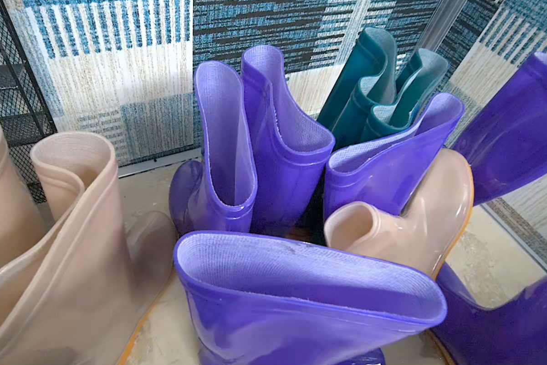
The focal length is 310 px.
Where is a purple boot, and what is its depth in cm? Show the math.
Position in the image: (293, 316)
Opposite edges: (187, 299), (423, 330)
Apparent span = √((423 − 187)² + (330 − 299)²) = 238 px
Actual span ≈ 14.7 cm
Depth = focal length × actual span ÷ apparent span = 310 × 14.7 ÷ 238 = 19.1 cm
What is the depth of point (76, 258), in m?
0.203
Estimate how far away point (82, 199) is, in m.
0.196
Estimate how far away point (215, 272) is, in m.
0.196
